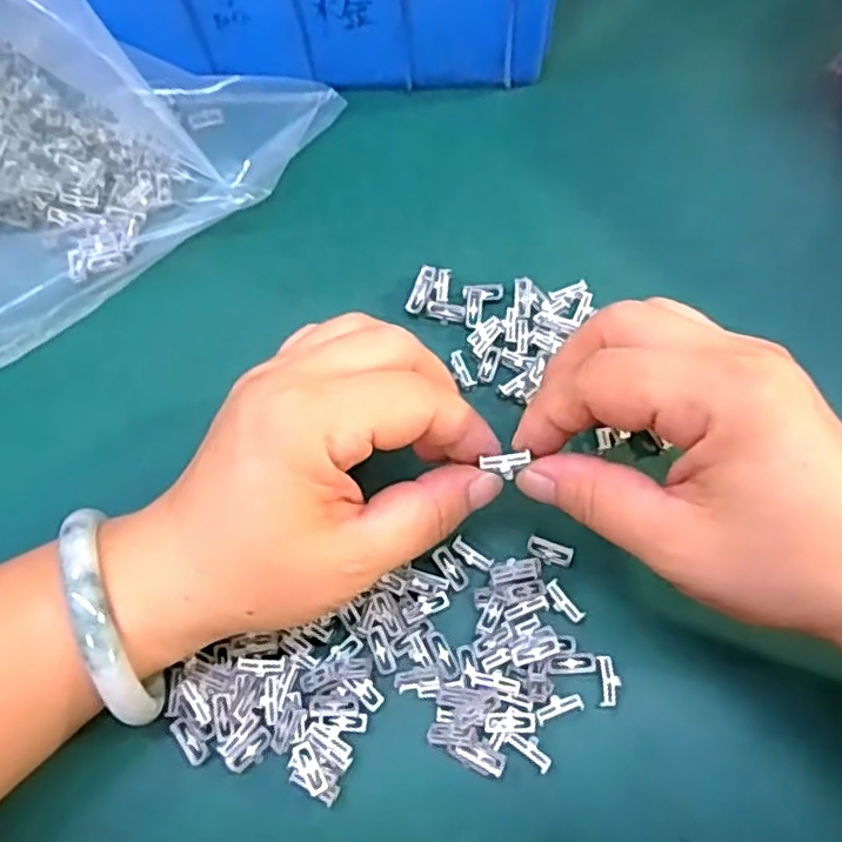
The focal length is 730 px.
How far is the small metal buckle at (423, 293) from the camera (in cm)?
31.2
